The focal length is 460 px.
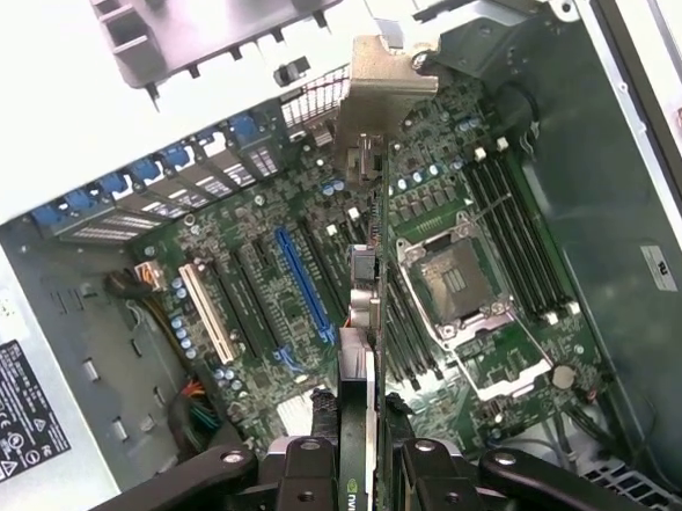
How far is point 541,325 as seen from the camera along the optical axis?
0.373 m

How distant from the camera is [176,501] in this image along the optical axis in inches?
3.23

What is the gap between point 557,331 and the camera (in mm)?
388

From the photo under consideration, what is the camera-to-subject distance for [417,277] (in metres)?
0.383

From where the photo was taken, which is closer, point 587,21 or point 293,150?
point 587,21

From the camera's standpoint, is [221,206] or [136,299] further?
[221,206]

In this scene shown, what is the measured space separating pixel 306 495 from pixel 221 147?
229mm

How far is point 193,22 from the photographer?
396 millimetres

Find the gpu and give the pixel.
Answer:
(365, 333)

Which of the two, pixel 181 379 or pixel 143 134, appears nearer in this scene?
pixel 143 134

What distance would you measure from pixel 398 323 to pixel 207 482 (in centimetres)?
30.4

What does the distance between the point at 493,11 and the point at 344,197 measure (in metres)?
0.176

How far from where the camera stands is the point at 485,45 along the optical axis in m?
0.290

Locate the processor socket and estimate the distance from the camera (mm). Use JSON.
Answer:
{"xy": [461, 276], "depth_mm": 384}

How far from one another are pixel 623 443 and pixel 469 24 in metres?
0.372

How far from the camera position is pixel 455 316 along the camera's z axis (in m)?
0.382

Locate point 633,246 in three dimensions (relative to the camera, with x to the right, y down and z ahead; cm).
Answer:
(18.7, -0.6, 29.0)

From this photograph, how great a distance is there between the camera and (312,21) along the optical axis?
40.4 centimetres

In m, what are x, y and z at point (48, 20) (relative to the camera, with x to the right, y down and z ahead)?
(-0.255, -0.204, 0.396)
